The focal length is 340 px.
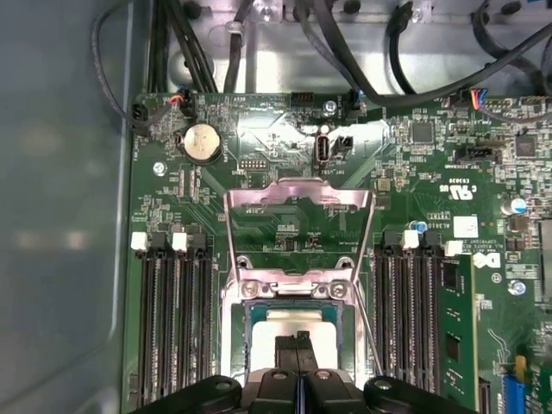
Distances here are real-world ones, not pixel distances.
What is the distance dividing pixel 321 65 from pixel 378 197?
89mm

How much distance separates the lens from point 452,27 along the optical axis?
0.693ft

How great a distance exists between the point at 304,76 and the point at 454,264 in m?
0.136

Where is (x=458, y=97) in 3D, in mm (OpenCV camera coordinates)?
(102, -63, 187)

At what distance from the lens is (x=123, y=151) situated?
0.186 meters

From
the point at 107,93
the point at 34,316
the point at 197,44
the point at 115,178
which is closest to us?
the point at 34,316

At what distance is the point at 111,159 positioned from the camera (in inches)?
6.86

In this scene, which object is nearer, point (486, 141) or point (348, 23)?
point (486, 141)

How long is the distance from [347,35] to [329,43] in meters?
0.080

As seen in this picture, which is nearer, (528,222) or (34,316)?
(34,316)

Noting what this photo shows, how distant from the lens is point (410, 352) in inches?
6.98

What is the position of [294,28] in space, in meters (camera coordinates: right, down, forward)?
(0.013, -0.113, 0.212)

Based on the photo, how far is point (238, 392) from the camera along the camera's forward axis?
9.9cm

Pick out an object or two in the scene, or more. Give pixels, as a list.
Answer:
- cpu cover (260,197)

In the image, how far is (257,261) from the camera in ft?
0.607

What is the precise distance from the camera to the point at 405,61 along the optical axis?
20.8 centimetres

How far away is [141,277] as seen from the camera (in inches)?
7.14

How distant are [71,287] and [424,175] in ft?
0.596
